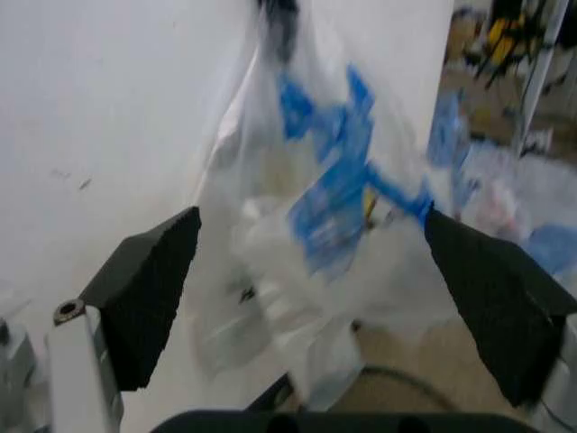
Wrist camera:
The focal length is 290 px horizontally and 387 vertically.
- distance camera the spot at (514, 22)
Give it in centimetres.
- about 229.1 centimetres
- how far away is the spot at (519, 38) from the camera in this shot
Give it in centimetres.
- about 225.1 centimetres
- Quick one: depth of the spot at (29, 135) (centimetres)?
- about 24.4 centimetres
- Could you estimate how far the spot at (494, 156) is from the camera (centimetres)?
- about 102.9 centimetres
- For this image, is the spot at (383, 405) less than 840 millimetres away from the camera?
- yes
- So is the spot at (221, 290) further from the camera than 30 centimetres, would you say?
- yes
